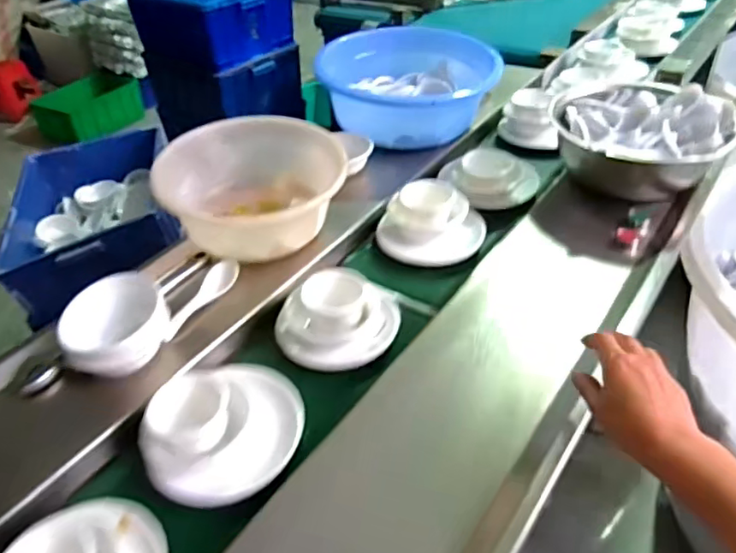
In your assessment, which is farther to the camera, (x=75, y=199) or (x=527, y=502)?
(x=75, y=199)

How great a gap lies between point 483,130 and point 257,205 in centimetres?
45.2

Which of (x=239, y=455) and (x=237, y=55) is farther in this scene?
(x=237, y=55)

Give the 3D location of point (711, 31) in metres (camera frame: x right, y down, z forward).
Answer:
(0.781, -0.562, 1.361)

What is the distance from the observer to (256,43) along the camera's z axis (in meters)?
1.98

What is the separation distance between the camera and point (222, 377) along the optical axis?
2.015ft

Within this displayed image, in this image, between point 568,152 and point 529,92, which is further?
point 529,92

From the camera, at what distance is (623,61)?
1.23 meters

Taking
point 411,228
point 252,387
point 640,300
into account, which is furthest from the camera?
point 411,228

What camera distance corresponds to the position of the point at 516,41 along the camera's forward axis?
1.93 metres

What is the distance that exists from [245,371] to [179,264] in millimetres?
222

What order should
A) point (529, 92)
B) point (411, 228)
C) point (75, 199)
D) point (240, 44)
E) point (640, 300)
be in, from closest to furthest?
point (640, 300) < point (411, 228) < point (529, 92) < point (75, 199) < point (240, 44)

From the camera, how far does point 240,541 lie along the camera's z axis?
20.16 inches

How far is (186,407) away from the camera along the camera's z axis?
580 mm

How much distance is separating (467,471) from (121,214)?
1.42 m

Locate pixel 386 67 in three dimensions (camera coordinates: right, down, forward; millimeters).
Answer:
(34, -407, 1111)

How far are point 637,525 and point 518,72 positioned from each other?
1.02 m

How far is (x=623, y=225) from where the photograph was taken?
809 millimetres

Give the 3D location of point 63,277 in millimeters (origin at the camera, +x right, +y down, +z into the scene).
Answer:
(-740, 3, 1354)

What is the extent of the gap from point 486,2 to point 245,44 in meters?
0.82

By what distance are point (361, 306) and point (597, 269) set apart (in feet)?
1.01

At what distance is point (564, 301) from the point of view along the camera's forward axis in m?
0.70

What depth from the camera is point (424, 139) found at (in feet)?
3.25
